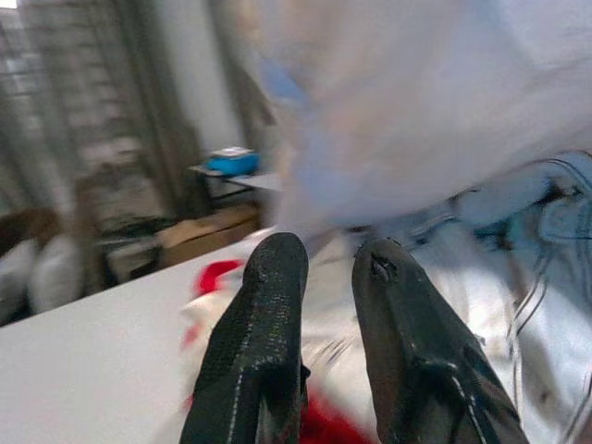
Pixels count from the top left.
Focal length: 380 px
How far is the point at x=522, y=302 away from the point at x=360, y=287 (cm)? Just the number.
19.4
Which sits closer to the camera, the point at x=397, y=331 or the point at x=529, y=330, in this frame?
point at x=397, y=331
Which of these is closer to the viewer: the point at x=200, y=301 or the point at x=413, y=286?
point at x=413, y=286
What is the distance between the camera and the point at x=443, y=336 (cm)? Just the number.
6.3
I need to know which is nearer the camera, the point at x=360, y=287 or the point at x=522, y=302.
point at x=360, y=287
